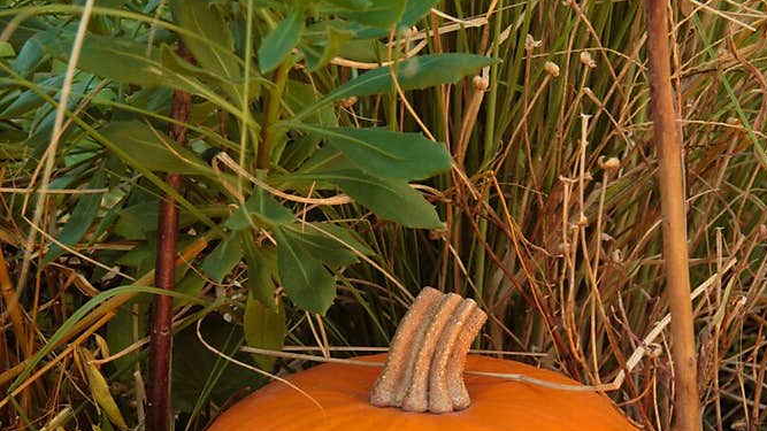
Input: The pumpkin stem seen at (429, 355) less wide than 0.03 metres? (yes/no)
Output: no
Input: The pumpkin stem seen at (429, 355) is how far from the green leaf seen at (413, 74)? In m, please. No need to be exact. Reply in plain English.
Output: The green leaf seen at (413, 74) and the pumpkin stem seen at (429, 355) are 0.18 metres apart.
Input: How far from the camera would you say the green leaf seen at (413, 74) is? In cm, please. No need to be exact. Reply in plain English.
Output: The estimated depth of the green leaf seen at (413, 74) from the camera is 118 centimetres.
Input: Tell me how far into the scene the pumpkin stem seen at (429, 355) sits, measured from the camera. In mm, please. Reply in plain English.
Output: The distance from the camera to the pumpkin stem seen at (429, 355) is 1303 millimetres.
